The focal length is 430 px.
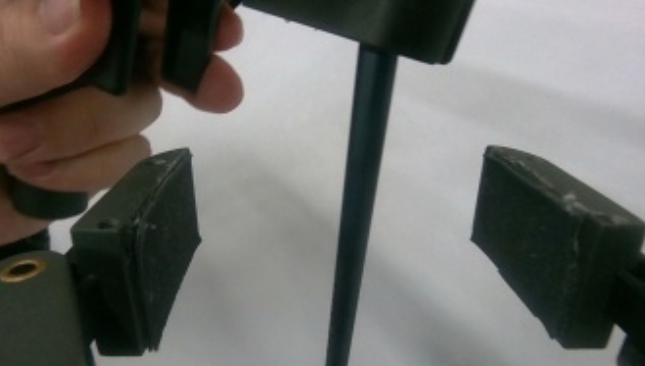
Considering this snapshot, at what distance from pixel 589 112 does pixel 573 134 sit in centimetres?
1.3

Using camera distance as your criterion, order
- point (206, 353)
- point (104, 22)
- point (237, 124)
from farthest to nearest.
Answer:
point (237, 124) > point (206, 353) > point (104, 22)

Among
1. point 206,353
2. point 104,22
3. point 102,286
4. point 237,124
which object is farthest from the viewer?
point 237,124

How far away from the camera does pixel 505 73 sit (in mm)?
224

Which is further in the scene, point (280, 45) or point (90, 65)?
point (280, 45)

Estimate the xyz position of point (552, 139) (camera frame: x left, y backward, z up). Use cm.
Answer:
(-10.0, -18.8, 1.9)

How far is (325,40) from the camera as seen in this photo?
32.0 centimetres

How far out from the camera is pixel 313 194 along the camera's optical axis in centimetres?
22.9

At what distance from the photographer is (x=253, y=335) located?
191 mm

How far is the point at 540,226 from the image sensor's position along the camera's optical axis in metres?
0.08

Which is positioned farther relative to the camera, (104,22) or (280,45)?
(280,45)

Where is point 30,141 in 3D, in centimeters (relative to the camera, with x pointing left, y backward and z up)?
(8.8, -12.4, 1.2)

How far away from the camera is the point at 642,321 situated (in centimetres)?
7.1

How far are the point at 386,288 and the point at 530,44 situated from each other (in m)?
0.15

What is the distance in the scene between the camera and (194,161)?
11.68 inches

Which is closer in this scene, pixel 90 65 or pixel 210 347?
pixel 90 65

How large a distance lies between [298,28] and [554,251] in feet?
1.01

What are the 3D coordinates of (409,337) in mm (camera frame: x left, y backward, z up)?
(-33, -162, -59)

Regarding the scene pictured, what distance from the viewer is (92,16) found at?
102 millimetres

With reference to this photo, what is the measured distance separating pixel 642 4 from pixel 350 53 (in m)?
0.16

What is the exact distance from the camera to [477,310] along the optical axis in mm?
158

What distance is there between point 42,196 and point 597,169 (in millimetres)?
209

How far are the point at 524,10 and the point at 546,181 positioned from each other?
7.92 inches
